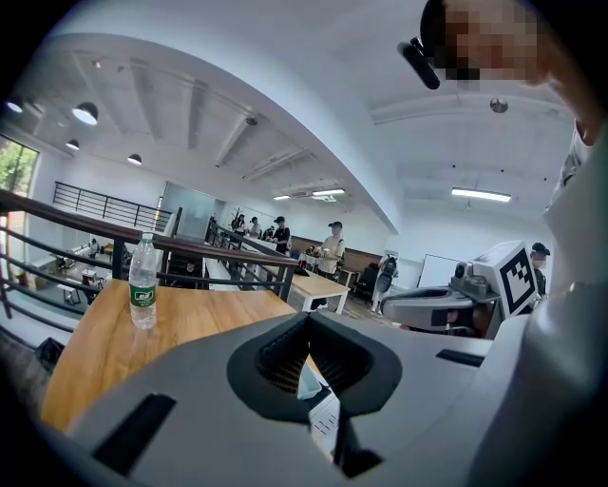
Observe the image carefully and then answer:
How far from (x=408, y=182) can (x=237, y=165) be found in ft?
19.109

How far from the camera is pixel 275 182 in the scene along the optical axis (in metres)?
5.647

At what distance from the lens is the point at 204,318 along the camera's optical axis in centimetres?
49.1

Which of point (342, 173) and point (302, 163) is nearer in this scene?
point (342, 173)

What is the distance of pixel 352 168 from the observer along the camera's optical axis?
159.1 centimetres

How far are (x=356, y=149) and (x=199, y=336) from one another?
228.8cm

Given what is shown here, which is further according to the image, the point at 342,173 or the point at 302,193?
the point at 302,193

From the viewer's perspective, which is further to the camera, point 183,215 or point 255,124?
point 183,215

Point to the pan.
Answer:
(310,382)

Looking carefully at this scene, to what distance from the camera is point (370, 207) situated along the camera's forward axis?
8.060 ft

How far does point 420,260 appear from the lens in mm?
3123

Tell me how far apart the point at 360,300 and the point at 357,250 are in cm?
153.0

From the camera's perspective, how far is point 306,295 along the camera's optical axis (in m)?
1.289

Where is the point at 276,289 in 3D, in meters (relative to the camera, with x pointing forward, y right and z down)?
(1.350, -0.271, 0.464)

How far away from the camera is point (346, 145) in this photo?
1.483 meters

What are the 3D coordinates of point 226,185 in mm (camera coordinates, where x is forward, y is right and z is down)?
(5311, -3242, -2342)

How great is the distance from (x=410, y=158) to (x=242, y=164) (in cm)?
532.2

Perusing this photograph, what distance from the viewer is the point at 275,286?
54.09 inches
